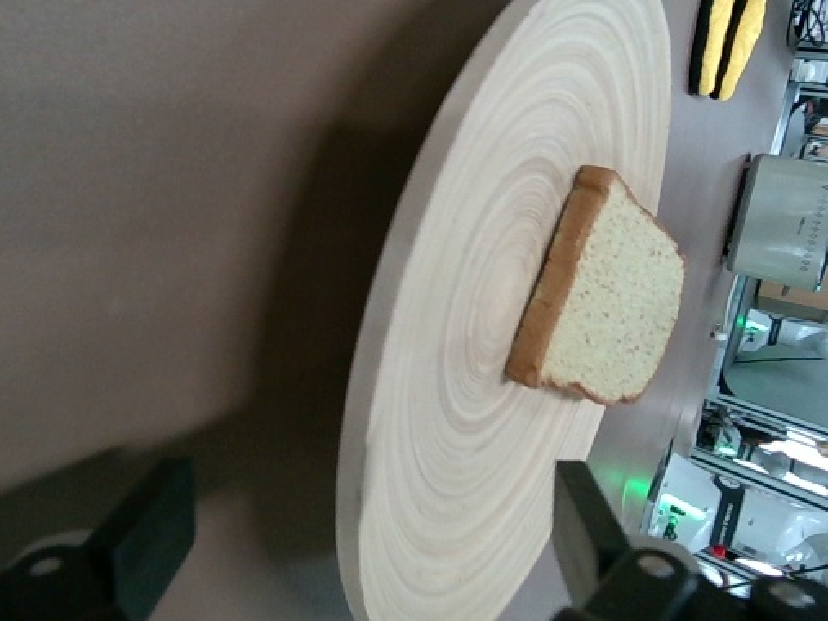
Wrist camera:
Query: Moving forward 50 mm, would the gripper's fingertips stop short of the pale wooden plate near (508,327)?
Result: Yes.
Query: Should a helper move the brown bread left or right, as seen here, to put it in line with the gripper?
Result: Left.
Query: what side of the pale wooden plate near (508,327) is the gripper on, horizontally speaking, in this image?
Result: Left.
